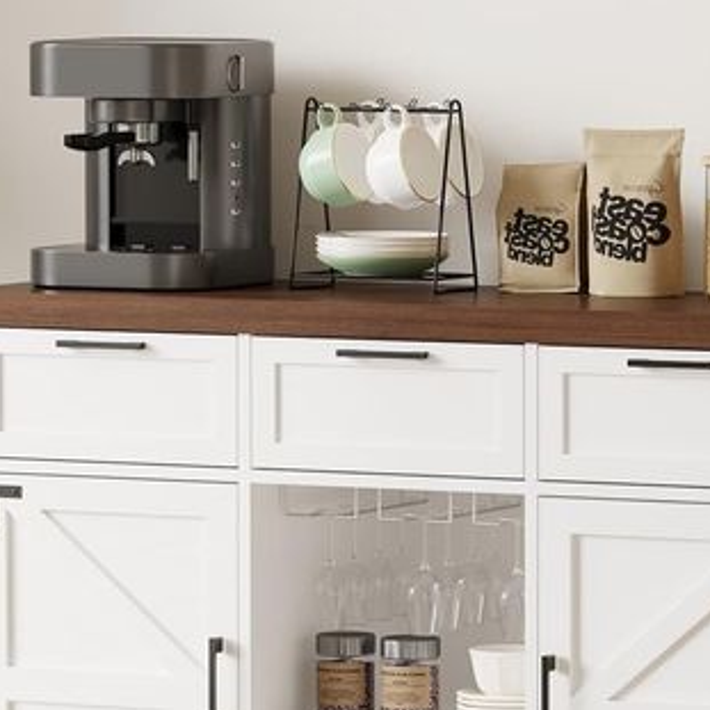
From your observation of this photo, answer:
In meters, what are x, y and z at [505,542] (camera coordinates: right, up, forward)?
(0.23, -0.28, 7.77)

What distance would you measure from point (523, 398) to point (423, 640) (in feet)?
1.85

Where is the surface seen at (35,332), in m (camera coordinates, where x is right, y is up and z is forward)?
(-0.47, 0.03, 7.57)

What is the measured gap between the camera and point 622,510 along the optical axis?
712 centimetres

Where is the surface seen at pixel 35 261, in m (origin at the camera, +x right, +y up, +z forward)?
(-0.48, 0.14, 7.75)

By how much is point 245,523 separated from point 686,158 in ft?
2.90

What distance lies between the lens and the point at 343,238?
768cm

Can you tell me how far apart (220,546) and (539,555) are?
52 centimetres

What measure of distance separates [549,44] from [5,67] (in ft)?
3.18

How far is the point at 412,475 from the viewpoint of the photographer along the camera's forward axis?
23.9 ft

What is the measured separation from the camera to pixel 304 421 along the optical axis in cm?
736

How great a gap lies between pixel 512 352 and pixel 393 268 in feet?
1.81

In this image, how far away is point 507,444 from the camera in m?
7.19

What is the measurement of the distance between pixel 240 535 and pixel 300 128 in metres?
0.82

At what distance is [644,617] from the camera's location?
713 cm

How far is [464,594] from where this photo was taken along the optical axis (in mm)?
7761

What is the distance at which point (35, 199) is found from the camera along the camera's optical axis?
8.22m

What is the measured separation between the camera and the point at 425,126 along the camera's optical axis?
25.3 feet
